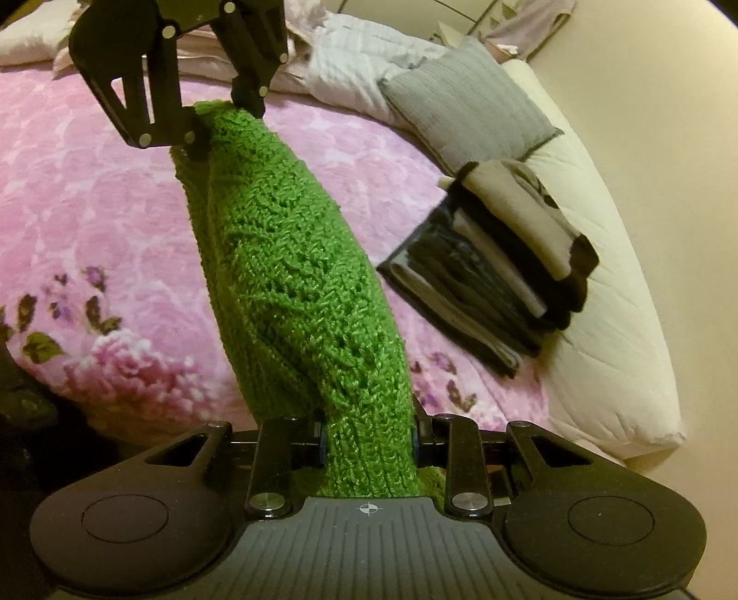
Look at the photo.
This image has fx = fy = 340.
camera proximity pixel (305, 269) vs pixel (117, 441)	pixel (305, 269)
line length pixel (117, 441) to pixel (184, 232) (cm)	35
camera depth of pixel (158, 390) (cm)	39
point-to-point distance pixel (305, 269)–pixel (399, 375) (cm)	5
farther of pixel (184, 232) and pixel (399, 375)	pixel (184, 232)
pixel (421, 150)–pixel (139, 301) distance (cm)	84
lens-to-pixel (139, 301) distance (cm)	43
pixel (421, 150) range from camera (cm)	92
